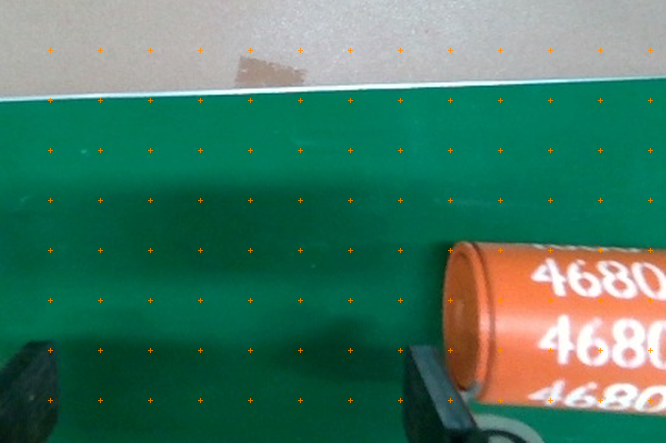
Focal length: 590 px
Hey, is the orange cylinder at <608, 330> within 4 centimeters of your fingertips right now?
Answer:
No.
